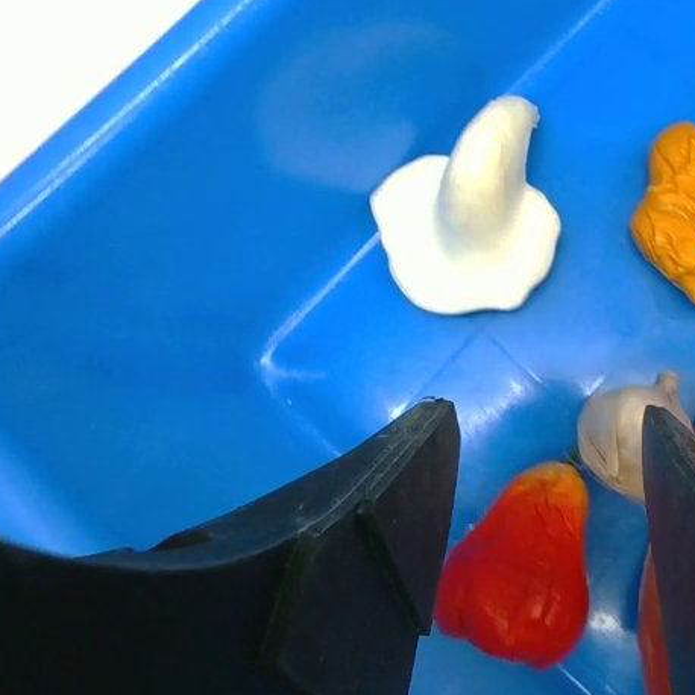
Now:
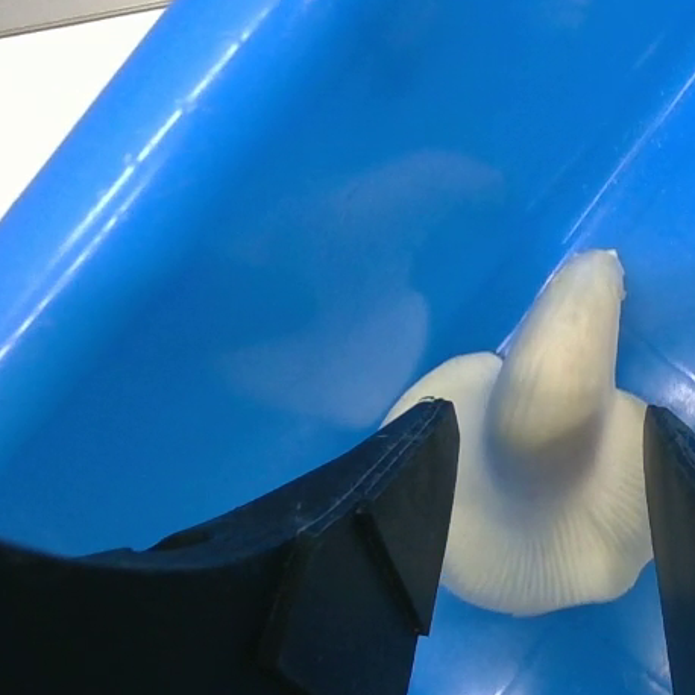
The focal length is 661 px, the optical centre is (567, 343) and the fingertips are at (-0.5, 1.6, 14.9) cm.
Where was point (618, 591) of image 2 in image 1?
[514, 300]
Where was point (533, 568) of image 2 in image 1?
[464, 286]
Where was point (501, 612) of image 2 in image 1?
[440, 313]
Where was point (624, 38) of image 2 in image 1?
out of view
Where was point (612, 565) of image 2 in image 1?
[513, 288]
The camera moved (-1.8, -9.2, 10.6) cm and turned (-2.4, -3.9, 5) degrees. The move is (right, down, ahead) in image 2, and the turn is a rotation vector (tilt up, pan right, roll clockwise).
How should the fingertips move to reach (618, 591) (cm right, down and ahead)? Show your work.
In image 1: (514, 300)
Lens distortion: small
With the camera's turn undone = (514, 300) rotated by (2.4, 3.9, -5) degrees = (554, 275)
Parallax in y = 275 - 591 = -316 px
Pixels from centre = 275 - 343 = -68 px
Depth = (focal length * move down - pixels from centre * move ahead) / parallax = (661 * (-9.2) - (-68) * 10.6) / (-316) = (-6081.2 - (-720.8)) / (-316) = -5360.4 / (-316) = 17.0 cm
Right of the camera = (x - centre x) * depth / focal length = (618 - 567) * 17.0 / 661 = 1.3 cm
Down from the camera = (y - centre y) * depth / focal length = (591 - 343) * 17.0 / 661 = 6.4 cm
Offset = (right, down, depth) - fingertips = (1.3, 6.4, 17.0) - (-0.5, 1.6, 14.9) = (1.8, 4.8, 2.1) cm
Between the fingers? no
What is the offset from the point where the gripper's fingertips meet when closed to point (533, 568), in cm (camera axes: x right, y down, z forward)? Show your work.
In image 1: (464, 286)
Lens distortion: small
With the camera's turn undone = (464, 286) rotated by (2.4, 3.9, -5) degrees = (504, 266)
Parallax in y = 266 - 568 = -302 px
Pixels from centre = 266 - 343 = -77 px
Depth = (focal length * move down - pixels from centre * move ahead) / parallax = (661 * (-9.2) - (-77) * 10.6) / (-302) = (-6081.2 - (-816.2)) / (-302) = -5265 / (-302) = 17.4 cm
Right of the camera = (x - centre x) * depth / focal length = (533 - 567) * 17.4 / 661 = -0.9 cm
Down from the camera = (y - centre y) * depth / focal length = (568 - 343) * 17.4 / 661 = 5.9 cm
Offset = (right, down, depth) - fingertips = (-0.9, 5.9, 17.4) - (-0.5, 1.6, 14.9) = (-0.4, 4.3, 2.5) cm
Between the fingers? no
